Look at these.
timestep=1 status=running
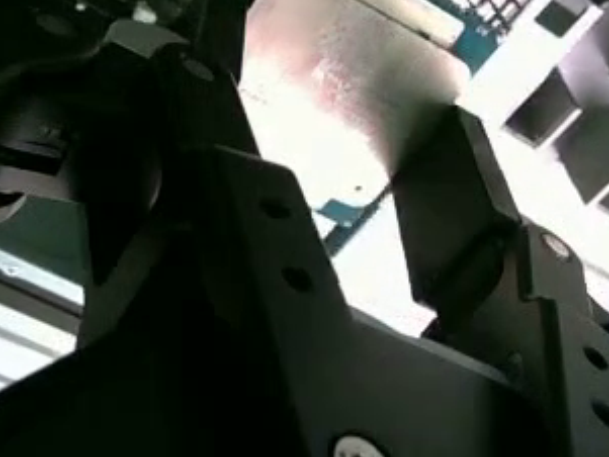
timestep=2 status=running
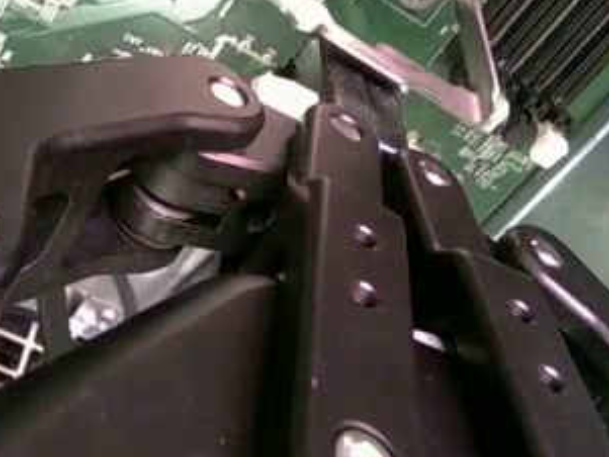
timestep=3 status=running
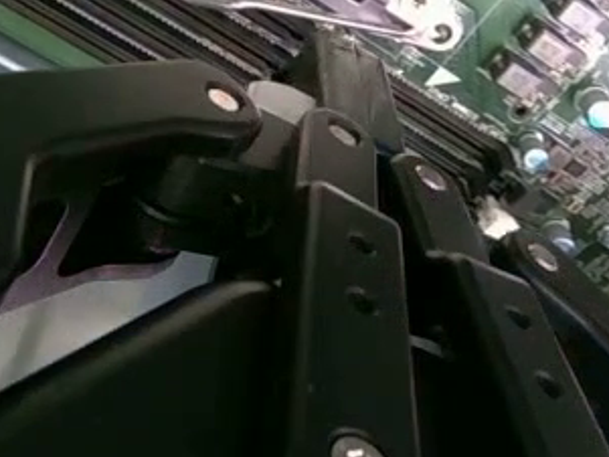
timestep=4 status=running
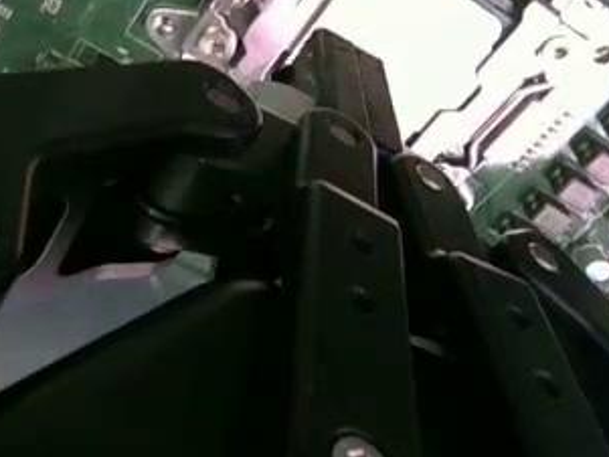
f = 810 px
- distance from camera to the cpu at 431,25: 7.4in
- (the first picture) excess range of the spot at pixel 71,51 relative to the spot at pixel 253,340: 1.1in
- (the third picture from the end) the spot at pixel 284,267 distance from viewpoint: 3.8in
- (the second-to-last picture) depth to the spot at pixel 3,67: 7.6in
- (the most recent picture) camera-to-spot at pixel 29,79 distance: 3.8in
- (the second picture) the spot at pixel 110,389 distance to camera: 2.8in
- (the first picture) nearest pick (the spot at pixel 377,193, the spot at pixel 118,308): the spot at pixel 118,308
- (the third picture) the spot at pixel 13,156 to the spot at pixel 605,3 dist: 6.1in
